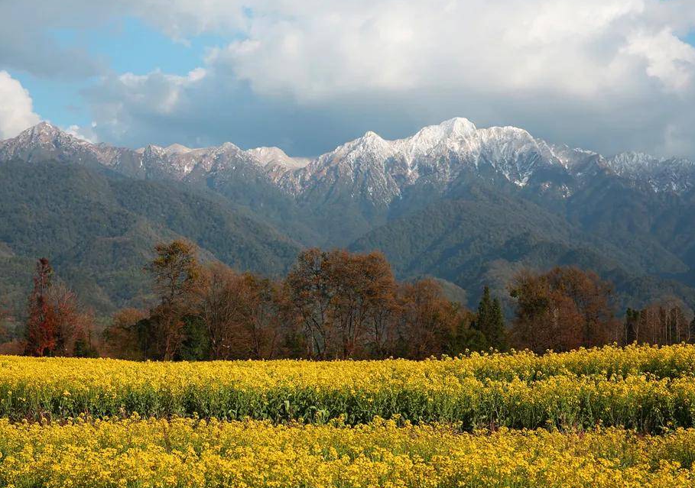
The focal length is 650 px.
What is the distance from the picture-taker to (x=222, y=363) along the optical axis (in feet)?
82.5

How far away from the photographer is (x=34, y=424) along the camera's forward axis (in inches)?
483

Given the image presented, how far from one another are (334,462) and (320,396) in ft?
25.8

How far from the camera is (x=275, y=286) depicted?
218 feet

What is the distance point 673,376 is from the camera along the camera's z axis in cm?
1848

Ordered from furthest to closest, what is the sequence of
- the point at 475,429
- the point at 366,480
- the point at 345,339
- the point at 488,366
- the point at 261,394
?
the point at 345,339, the point at 488,366, the point at 261,394, the point at 475,429, the point at 366,480

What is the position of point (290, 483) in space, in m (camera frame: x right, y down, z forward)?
(-0.71, 2.96, 7.99)

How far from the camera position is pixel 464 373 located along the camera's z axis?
1905 cm

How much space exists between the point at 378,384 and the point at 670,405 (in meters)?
6.71

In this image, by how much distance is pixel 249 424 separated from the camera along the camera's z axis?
41.1ft

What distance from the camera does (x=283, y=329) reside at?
67829 mm

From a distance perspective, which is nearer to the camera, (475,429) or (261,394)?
(475,429)

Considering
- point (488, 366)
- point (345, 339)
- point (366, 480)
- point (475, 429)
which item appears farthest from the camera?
point (345, 339)

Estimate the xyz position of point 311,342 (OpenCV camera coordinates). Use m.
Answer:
(-3.65, 10.01, 65.38)

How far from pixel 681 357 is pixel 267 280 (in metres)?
51.2

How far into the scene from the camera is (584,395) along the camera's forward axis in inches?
602

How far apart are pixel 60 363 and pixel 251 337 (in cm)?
4189

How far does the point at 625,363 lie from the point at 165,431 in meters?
13.5

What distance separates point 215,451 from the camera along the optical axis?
10.6m

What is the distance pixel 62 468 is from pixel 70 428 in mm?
3652

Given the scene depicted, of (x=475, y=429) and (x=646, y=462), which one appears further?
(x=475, y=429)

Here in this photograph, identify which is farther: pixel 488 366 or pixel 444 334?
pixel 444 334

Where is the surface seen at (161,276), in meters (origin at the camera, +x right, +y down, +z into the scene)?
(-15.86, 2.76, 54.85)
